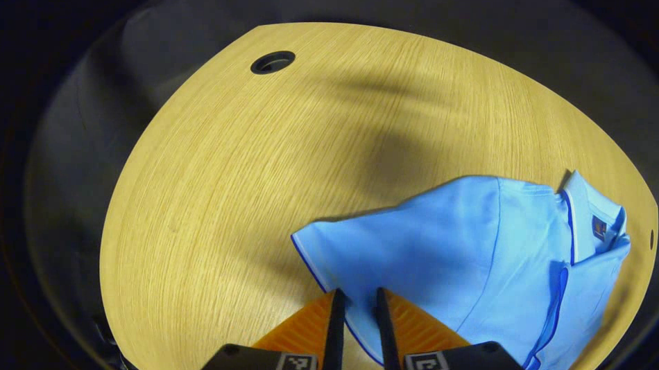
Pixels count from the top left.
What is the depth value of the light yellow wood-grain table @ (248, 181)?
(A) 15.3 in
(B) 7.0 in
B
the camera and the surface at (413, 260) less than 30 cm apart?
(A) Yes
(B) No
A
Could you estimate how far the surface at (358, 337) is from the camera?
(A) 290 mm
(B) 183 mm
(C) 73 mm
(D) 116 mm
D
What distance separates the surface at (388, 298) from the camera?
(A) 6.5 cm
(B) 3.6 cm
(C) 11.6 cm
C
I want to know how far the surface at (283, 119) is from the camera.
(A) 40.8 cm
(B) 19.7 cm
B
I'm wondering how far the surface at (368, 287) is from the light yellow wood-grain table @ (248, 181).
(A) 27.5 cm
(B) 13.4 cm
B
